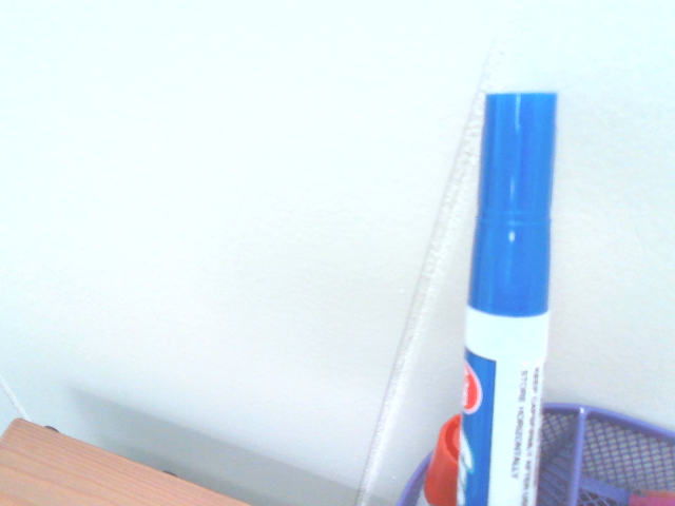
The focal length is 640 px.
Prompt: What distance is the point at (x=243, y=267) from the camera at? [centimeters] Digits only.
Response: 20.5

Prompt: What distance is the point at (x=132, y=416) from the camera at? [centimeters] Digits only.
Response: 33.4

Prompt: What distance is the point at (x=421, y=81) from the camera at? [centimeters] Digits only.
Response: 13.5

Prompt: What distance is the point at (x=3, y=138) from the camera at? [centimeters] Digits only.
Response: 19.6

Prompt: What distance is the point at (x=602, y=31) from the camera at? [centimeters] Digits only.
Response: 11.6

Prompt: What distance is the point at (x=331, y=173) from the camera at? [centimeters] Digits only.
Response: 16.2

